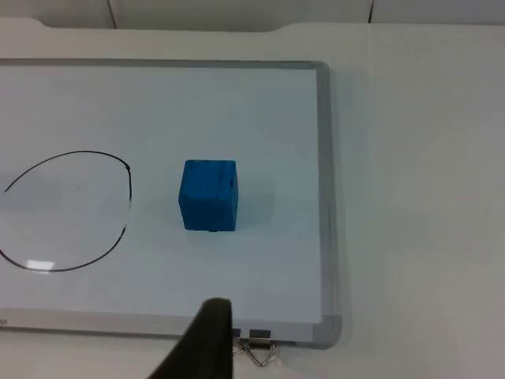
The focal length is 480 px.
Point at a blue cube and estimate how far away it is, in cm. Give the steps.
Pixel: (209, 187)
Edge pixels: (208, 160), (208, 230)
Size in pixels = 230 − 160 = 70 px
Physical size ≈ 6.8 cm
Distance from the camera = focal length × physical size ÷ size in pixels = 480 × 6.8 ÷ 70 = 46.6 cm
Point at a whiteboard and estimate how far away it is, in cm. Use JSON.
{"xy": [99, 138], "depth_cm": 56.4}
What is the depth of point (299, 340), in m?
0.395
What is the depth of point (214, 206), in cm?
43.6
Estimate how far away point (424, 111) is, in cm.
57.4
